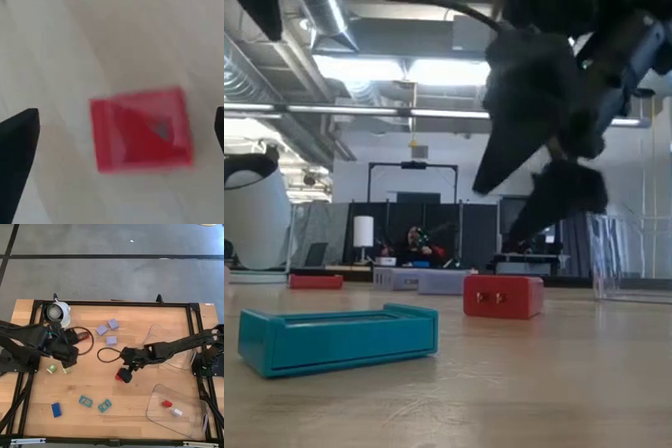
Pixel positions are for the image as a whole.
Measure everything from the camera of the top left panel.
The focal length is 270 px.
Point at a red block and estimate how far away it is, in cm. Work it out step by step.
Location: (141, 129)
Edges: (93, 136), (188, 125)
Span in pixels = √((188 - 93)² + (136 - 125)²) = 96 px
Actual span ≈ 5.6 cm
Depth = focal length × actual span / span in pixels = 270 × 5.6 / 96 = 15.8 cm
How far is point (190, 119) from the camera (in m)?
0.170
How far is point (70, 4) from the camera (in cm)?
21.5
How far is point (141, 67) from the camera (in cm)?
18.6
